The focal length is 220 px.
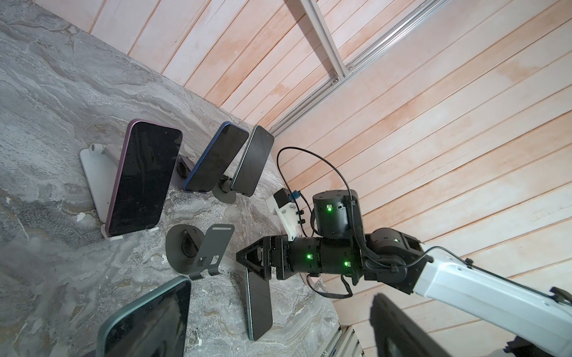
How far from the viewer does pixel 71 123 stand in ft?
1.004

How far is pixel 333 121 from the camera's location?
2.793ft

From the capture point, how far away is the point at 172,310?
0.274 ft

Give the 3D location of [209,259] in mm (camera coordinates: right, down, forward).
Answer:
(-123, 122, 339)

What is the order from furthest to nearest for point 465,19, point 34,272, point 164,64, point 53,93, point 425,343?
1. point 465,19
2. point 164,64
3. point 53,93
4. point 34,272
5. point 425,343

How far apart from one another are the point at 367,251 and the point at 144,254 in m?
0.322

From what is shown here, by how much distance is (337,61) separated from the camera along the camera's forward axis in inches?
28.84

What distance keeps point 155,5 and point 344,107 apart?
633 mm

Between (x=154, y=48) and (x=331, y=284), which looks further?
(x=331, y=284)

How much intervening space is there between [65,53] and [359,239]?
559mm

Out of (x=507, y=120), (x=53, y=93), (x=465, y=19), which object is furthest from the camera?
(x=465, y=19)

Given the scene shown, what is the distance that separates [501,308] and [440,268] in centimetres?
8.3

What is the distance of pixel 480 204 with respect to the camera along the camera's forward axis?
2.069ft

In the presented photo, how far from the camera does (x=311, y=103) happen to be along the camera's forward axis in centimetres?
87.2

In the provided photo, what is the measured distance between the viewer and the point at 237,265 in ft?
1.434

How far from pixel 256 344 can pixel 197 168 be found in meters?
0.313

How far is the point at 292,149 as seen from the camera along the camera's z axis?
92.0cm

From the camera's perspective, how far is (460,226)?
644 millimetres

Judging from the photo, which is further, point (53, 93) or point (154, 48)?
point (154, 48)

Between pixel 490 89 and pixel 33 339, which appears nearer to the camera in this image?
pixel 33 339

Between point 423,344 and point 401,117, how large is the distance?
79.6 centimetres

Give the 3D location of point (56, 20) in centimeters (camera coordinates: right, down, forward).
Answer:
(-40.6, -26.2, 36.9)

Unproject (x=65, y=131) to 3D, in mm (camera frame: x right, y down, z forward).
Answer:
(-314, -62, 294)
